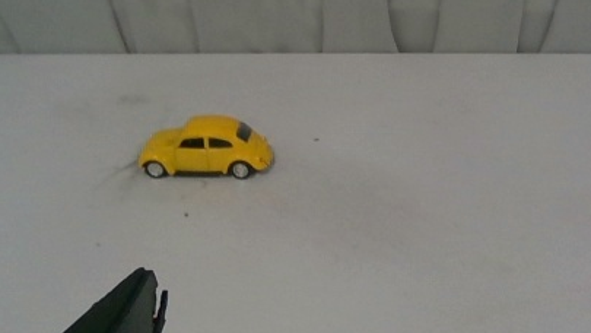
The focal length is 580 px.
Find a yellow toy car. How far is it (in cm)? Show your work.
Position in the image: (212, 142)
Edge pixels: (146, 146), (270, 148)
Span in pixels = sqrt((270 - 146)^2 + (148 - 146)^2) = 124 px
Actual span ≈ 11.7 cm
Depth = focal length * actual span / span in pixels = 580 * 11.7 / 124 = 54.7 cm
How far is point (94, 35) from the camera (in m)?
0.707
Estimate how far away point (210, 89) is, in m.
0.712
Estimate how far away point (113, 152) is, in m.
0.602
